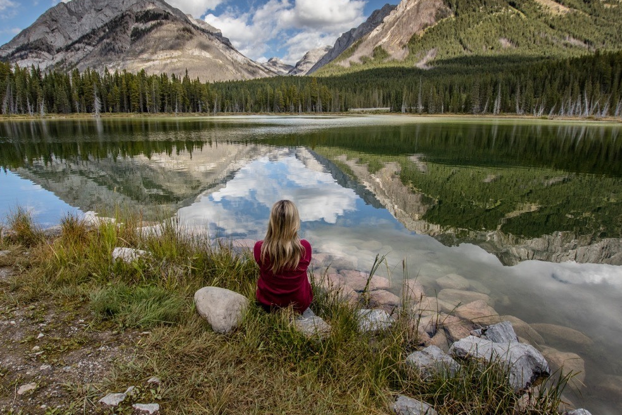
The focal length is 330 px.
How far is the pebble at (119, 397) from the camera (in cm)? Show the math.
Edge pixels: (99, 400), (134, 388)
Physical size ≈ 37.8 cm
Size in the image = sqrt((134 - 99)^2 + (400 - 388)^2) = 37 px
Distance from the camera = focal length * physical size / size in the image = 330 * 37.8 / 37 = 337.1 cm
